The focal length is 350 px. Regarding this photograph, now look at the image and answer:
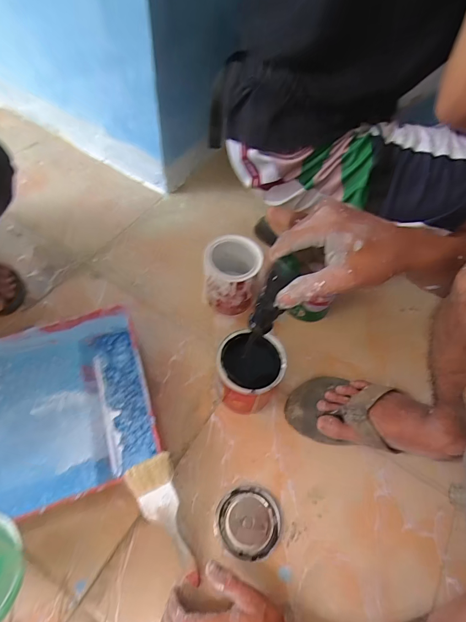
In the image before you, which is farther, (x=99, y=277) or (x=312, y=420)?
(x=99, y=277)

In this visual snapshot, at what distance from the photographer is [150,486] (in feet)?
1.482

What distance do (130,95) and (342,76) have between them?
514 millimetres

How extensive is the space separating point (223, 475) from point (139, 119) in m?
0.751

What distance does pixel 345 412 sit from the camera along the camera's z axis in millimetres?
566

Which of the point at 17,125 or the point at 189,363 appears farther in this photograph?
the point at 17,125

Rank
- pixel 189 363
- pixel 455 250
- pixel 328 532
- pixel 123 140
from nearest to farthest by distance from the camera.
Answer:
1. pixel 455 250
2. pixel 328 532
3. pixel 189 363
4. pixel 123 140

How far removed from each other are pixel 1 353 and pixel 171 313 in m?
0.297

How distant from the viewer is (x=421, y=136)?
0.477 m

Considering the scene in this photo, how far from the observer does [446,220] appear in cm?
48.8

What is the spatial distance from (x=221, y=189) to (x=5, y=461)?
68.8 centimetres

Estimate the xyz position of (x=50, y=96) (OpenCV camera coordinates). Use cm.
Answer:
(-46.4, -54.5, 87.9)

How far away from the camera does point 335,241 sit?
30.8 cm

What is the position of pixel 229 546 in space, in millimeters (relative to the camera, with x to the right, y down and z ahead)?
(-4, 334, 491)

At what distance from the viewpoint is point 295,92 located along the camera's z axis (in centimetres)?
48.7

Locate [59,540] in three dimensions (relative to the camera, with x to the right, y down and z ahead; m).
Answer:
(-0.243, 0.321, 0.484)

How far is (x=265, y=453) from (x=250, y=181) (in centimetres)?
47.5

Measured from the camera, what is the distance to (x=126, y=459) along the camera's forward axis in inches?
21.20

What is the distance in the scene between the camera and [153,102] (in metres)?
0.739

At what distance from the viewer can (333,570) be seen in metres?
0.484

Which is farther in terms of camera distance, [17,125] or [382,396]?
[17,125]

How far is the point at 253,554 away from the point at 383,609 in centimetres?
18.1

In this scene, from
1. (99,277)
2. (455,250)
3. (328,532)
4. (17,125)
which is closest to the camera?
(455,250)
